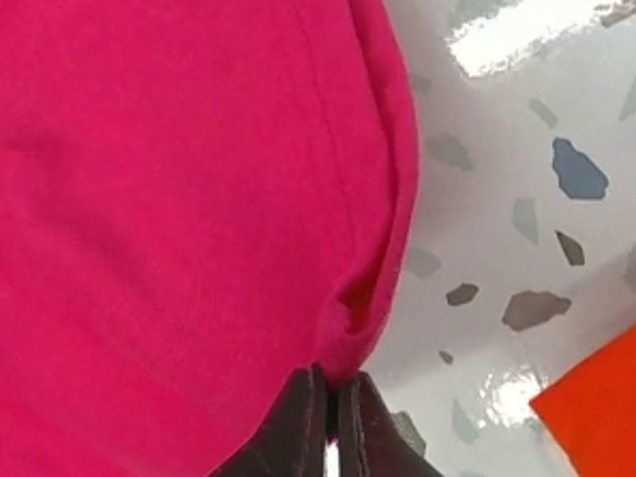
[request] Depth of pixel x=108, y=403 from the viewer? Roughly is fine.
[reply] About 26 cm.
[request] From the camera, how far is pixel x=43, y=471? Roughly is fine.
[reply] About 28 cm.
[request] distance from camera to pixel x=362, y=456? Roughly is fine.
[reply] About 10 cm.
